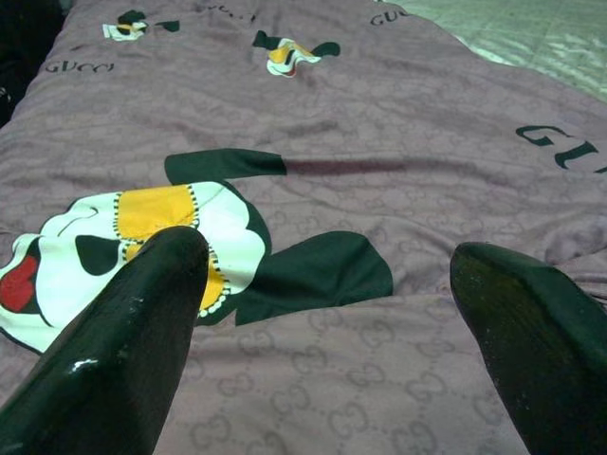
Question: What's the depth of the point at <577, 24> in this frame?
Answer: 68.9 cm

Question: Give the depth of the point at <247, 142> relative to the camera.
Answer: 37.4 cm

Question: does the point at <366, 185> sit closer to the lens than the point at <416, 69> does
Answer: Yep

